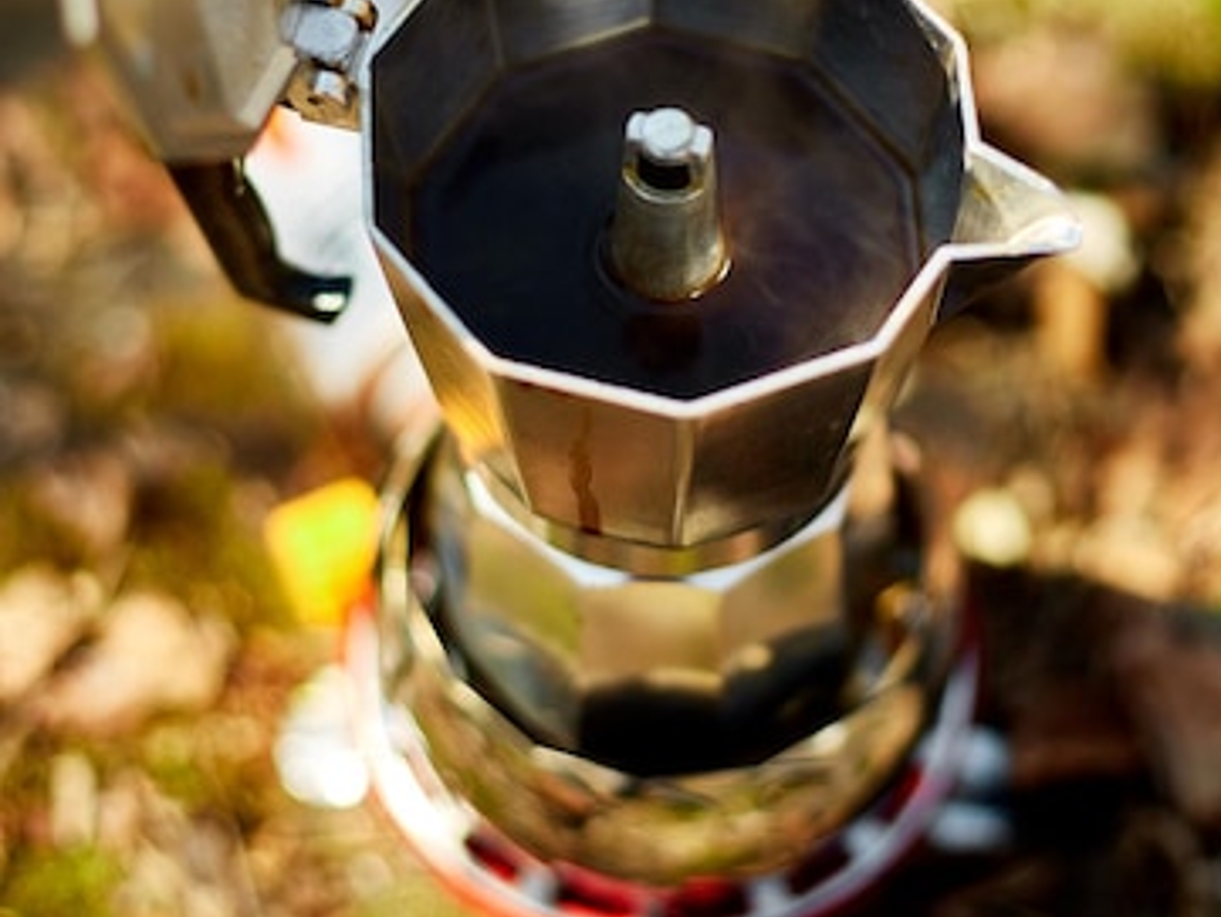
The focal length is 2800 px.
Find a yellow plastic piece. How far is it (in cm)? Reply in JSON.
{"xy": [326, 549], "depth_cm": 54.3}
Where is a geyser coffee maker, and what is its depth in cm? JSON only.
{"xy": [556, 292], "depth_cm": 41.3}
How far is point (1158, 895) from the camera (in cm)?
52.5
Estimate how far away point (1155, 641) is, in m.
0.546
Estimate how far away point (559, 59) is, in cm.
43.5
